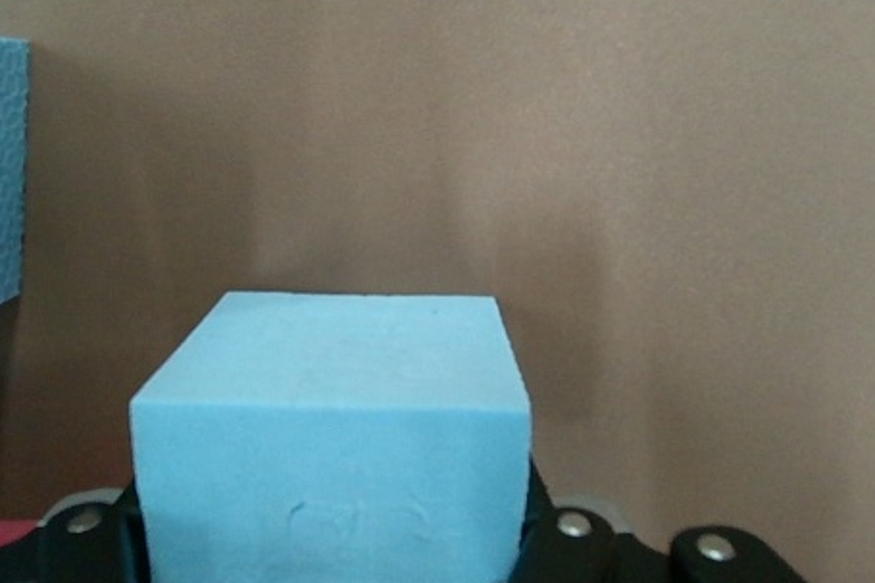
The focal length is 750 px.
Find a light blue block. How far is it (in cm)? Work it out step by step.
Position in the image: (331, 443)
Endpoints: (137, 471), (527, 471)
Apparent size = 527 - 137 = 390 px
True size: about 5.7 cm
Depth = focal length * true size / apparent size = 750 * 5.7 / 390 = 11.0 cm
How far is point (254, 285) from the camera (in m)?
0.17
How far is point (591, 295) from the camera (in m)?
0.16
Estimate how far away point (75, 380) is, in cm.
17.8
